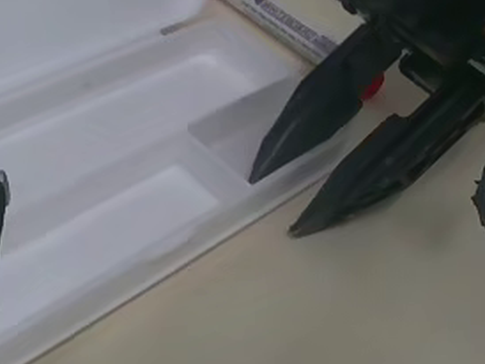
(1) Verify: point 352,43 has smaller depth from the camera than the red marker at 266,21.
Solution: yes
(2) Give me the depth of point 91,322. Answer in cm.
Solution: 20.6 cm
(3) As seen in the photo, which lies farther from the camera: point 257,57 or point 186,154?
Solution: point 257,57
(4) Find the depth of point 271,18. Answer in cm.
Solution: 33.4 cm
